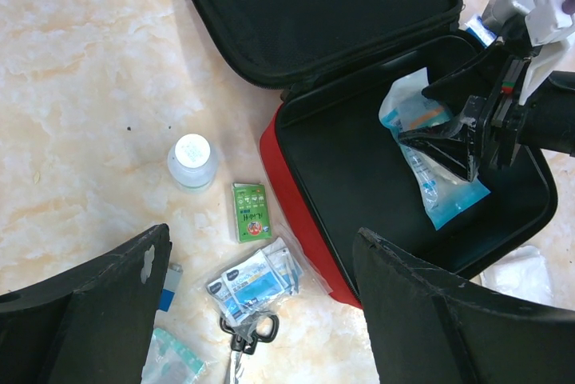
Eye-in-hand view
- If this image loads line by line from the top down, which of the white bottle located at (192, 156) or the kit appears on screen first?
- the kit
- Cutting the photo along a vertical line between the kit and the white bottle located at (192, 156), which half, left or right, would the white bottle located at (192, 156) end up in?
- left
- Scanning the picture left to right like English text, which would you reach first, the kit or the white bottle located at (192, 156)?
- the white bottle
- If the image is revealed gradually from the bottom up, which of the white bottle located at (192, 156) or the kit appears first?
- the white bottle
